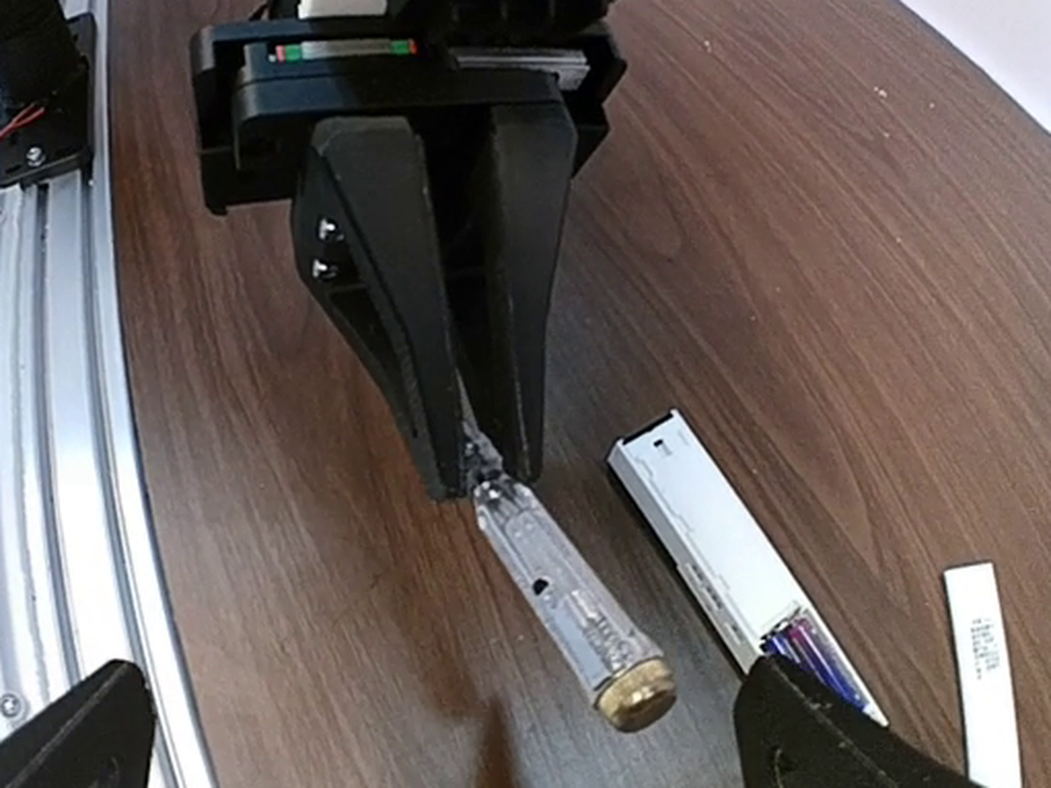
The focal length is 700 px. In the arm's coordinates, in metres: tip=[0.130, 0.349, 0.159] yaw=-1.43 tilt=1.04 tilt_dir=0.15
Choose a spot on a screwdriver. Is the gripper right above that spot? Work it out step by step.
Screwdriver: pixel (620, 665)
Where the gripper would land: (455, 749)
Offset right in the image ≈ 0.028 m
Offset up in the image ≈ 0.007 m
Image right, in the arm's axes = (cos(yaw), sin(yaw)) = (cos(-1.43), sin(-1.43)) = (0.140, -0.990)
Image up, in the arm's axes = (-sin(yaw), cos(yaw)) = (0.990, 0.140)
Move = offset right * image right + offset up * image up = 0.028 * (0.140, -0.990) + 0.007 * (0.990, 0.140) = (0.011, -0.027) m
New position = tip + move = (0.130, 0.349) + (0.011, -0.027) = (0.141, 0.322) m
Length of the move = sqrt(0.011^2 + (-0.027)^2) = 0.029 m
Lined up (within 0.02 m)? 0.029 >= 0.02, so no
